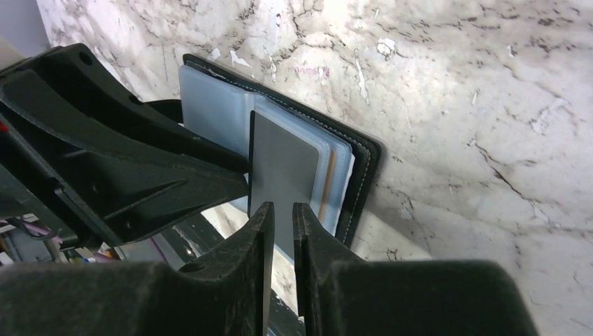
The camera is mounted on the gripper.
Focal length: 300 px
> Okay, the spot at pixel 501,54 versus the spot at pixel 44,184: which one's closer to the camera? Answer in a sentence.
Depth-wise, of the spot at pixel 501,54 and the spot at pixel 44,184, the nearer is the spot at pixel 501,54.
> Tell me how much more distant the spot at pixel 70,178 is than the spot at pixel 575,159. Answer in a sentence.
Subtracting the depth of the spot at pixel 575,159 from that of the spot at pixel 70,178 gives 5.6 cm.
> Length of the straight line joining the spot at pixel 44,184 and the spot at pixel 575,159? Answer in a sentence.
As the crow flies, the spot at pixel 44,184 to the spot at pixel 575,159 is 22.5 cm.
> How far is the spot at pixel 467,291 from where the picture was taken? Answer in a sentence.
The z-distance from the camera to the spot at pixel 467,291 is 3.2 cm.
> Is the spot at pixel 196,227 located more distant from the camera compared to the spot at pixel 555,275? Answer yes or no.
yes
